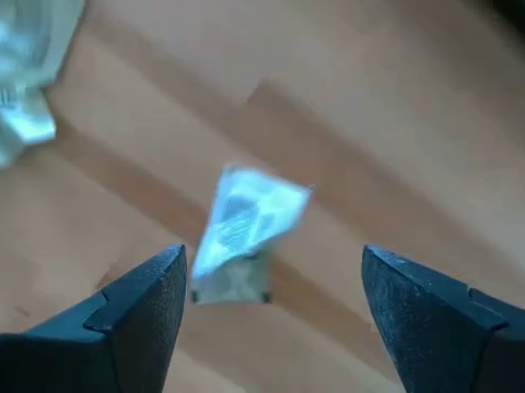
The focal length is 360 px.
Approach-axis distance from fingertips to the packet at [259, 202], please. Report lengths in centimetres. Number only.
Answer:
3.2
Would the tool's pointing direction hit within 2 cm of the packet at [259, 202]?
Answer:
yes
